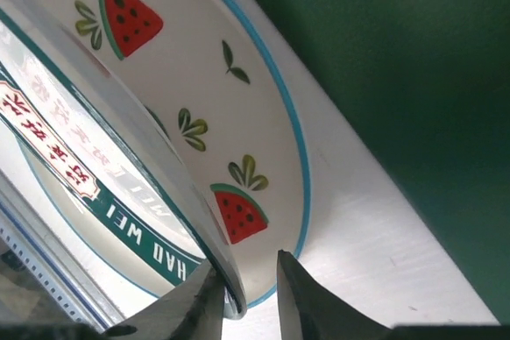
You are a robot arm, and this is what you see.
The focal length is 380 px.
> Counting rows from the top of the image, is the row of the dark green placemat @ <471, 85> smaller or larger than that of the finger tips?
The row number is smaller for the dark green placemat @ <471, 85>.
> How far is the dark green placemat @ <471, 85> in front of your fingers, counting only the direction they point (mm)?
28 mm forward.
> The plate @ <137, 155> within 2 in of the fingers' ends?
nope
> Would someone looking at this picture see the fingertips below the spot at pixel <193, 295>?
Nope.
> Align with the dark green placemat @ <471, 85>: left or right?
From what I can see, right.
